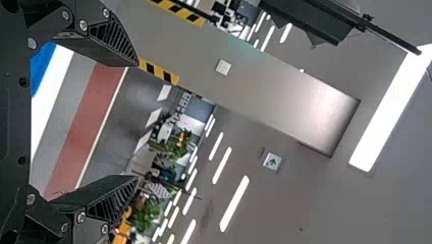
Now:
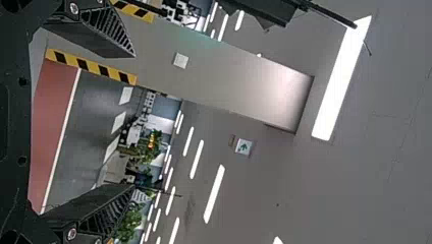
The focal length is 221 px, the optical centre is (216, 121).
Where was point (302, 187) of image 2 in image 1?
[330, 216]
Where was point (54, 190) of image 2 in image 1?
[88, 171]
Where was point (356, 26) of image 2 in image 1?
[419, 53]
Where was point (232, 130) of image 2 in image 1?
[262, 143]
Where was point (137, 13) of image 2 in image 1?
[189, 18]
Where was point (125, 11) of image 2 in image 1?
[179, 15]
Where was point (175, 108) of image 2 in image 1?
[208, 111]
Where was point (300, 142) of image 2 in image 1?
[334, 167]
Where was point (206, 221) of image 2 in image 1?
[222, 229]
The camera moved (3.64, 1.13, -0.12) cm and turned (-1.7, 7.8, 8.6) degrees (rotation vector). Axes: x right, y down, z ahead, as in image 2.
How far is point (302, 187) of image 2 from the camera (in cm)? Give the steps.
Match in image 1: (330, 216)
Lens distortion: small
Without the rotation = (330, 216) rotated by (1.7, -7.8, -8.6) degrees = (305, 188)
Disparity in x = 305 - 302 = 3 px, too small to triangulate
Depth by eye ~ 231.1 cm
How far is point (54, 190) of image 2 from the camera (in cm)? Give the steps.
Match in image 1: (88, 171)
Lens distortion: small
Without the rotation = (88, 171) rotated by (1.7, -7.8, -8.6) degrees = (55, 191)
Disparity in x = 55 - 54 = 1 px, too small to triangulate
Depth by eye ~ 323.5 cm
